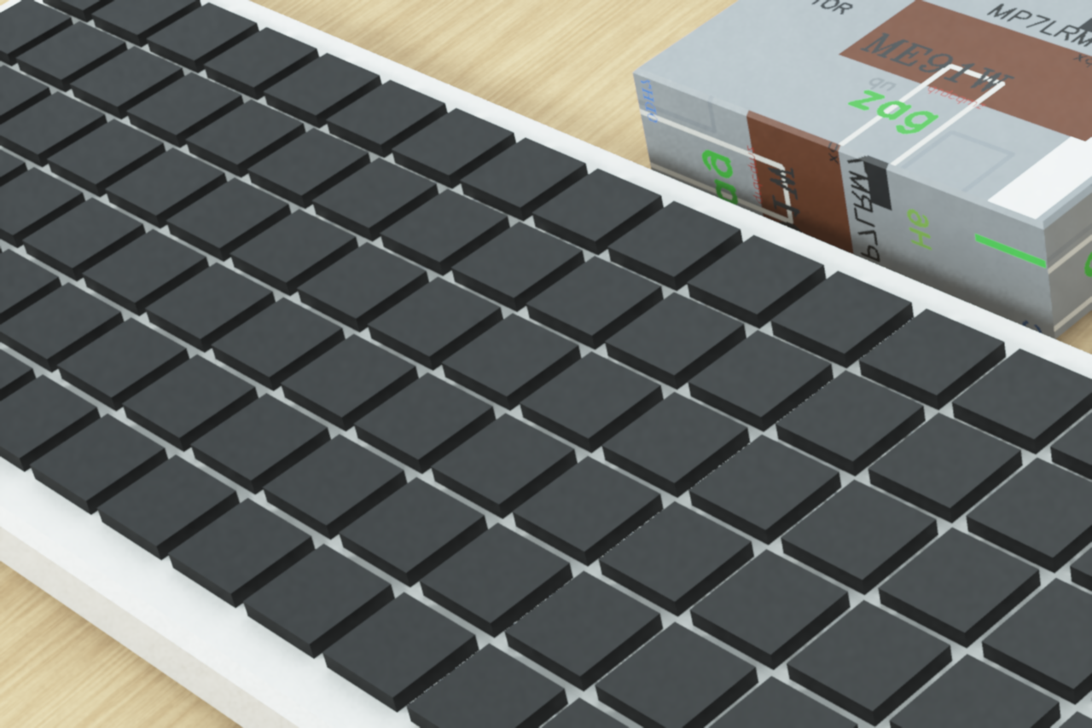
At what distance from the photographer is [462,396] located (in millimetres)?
475

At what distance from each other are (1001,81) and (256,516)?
0.150m

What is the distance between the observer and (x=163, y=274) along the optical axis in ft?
1.704

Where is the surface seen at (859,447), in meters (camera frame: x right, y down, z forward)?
(0.047, 0.012, 0.446)

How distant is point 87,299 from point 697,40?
4.66 inches

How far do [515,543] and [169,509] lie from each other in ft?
0.193

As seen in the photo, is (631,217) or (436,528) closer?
(436,528)

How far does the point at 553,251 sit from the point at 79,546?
95 mm

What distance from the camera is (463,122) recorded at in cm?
54.2

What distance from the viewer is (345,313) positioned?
500 millimetres

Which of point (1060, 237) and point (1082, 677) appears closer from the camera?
point (1082, 677)

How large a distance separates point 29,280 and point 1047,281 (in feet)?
0.584

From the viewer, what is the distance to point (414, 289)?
0.505 metres

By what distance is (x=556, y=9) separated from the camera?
60.3 cm

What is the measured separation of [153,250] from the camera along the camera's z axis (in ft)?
1.727

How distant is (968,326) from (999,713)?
0.091 m

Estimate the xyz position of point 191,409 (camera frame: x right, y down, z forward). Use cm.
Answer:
(-5.8, 0.7, 48.6)

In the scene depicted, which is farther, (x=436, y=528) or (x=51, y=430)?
(x=51, y=430)

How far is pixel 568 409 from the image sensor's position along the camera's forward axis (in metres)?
0.467

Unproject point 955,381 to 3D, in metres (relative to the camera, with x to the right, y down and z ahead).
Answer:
(0.062, 0.003, 0.455)

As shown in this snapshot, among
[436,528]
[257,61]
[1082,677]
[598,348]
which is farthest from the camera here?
[257,61]

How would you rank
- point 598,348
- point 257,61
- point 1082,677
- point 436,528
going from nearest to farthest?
point 1082,677, point 436,528, point 598,348, point 257,61

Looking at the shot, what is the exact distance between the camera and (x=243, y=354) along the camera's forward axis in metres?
0.496
